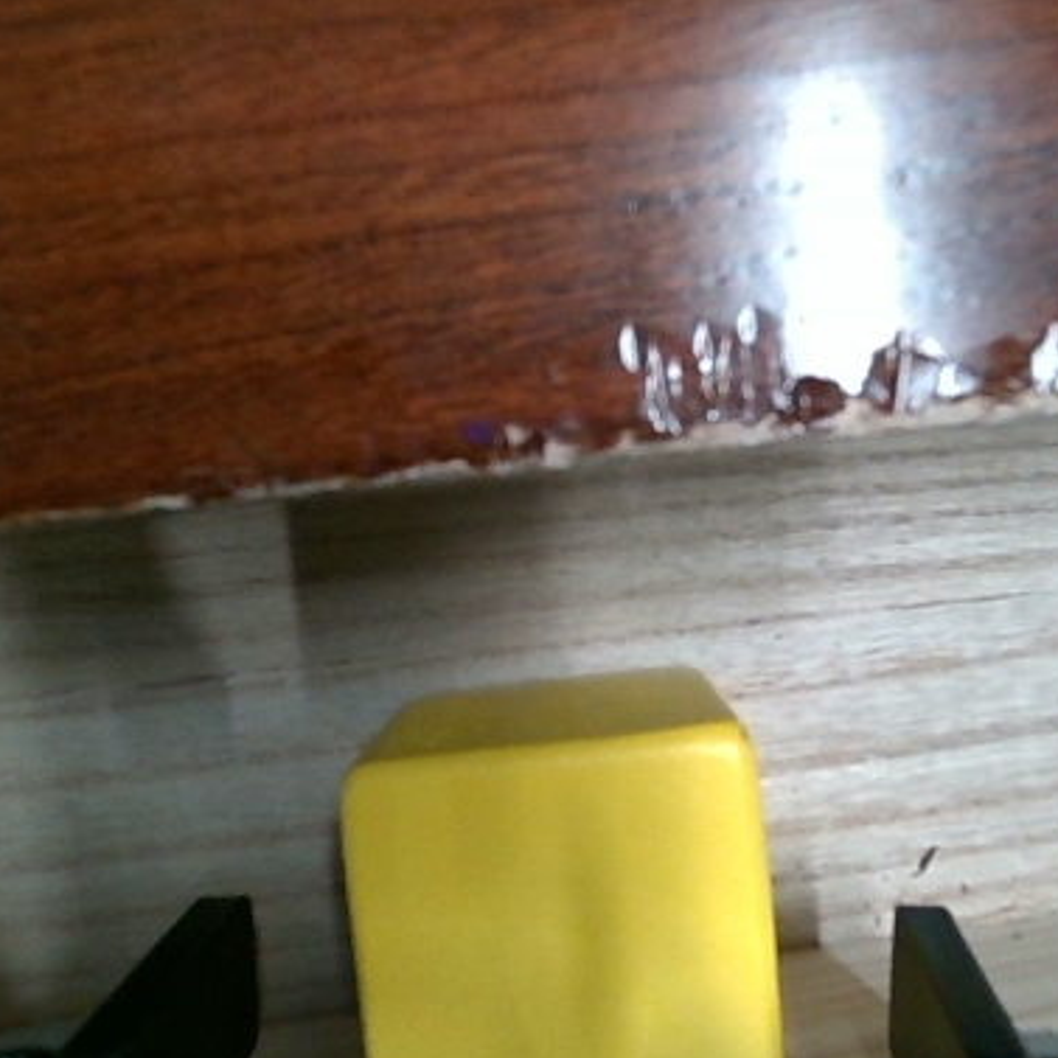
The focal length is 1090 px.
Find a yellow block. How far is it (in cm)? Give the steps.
Pixel: (551, 840)
Endpoints: (355, 940), (771, 893)
Span in pixels = sqrt((771 - 355)**2 + (940 - 893)**2) = 419 px
True span ~ 5.1 cm
Depth = focal length * true span / span in pixels = 1090 * 5.1 / 419 = 13.3 cm
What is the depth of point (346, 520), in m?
0.176
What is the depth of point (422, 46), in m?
0.092
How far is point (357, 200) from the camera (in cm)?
9.2
